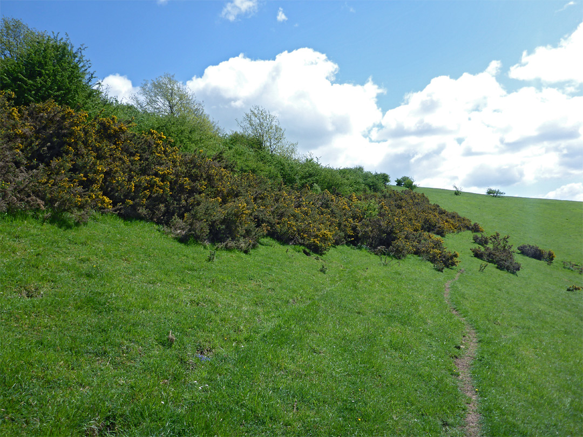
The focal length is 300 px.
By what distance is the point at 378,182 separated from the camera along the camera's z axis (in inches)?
2046

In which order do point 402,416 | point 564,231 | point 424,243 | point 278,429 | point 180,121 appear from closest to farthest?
point 278,429 < point 402,416 < point 180,121 < point 424,243 < point 564,231

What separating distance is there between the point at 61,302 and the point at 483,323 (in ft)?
51.1

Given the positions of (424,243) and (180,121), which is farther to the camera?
(424,243)

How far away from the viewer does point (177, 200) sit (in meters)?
15.2

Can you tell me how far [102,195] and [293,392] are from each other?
11066 millimetres

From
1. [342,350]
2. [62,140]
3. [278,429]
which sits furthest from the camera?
[62,140]

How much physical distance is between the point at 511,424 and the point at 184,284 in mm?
9415

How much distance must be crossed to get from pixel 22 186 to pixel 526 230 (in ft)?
207

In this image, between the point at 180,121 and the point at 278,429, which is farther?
the point at 180,121

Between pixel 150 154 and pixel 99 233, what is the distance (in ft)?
19.0

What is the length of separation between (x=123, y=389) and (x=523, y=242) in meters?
52.6

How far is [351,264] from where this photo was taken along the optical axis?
1992 cm

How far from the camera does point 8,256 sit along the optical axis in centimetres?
741

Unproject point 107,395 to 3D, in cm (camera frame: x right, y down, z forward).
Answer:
(-302, 291, 485)

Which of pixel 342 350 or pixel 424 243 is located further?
pixel 424 243

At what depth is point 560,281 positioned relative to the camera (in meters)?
29.4

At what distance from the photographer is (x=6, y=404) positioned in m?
4.10

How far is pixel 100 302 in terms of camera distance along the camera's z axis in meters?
6.95

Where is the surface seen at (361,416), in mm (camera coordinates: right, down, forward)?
(1474, 4139, 6172)

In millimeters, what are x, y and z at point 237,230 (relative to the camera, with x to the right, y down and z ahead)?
(-2912, 629, 15992)

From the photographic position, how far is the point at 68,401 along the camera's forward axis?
450 centimetres

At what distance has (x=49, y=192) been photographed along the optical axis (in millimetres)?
9859
